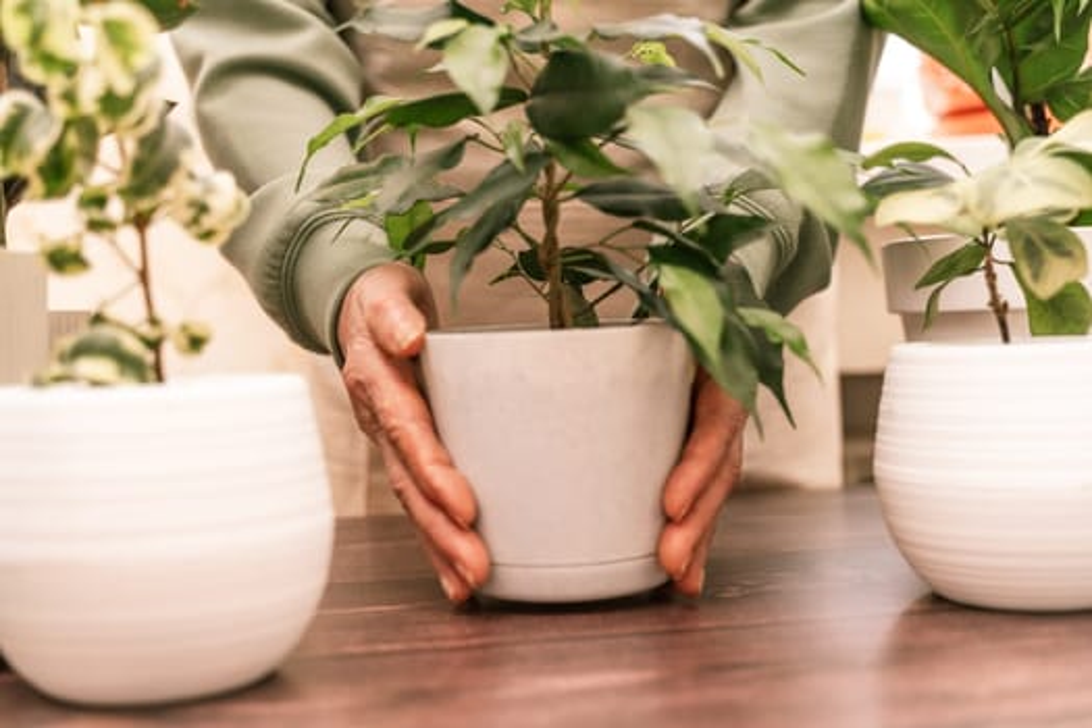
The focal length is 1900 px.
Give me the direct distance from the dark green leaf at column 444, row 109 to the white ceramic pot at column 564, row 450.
17 centimeters

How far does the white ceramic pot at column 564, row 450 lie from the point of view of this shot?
87 centimeters

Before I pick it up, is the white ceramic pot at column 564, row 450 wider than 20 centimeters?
no

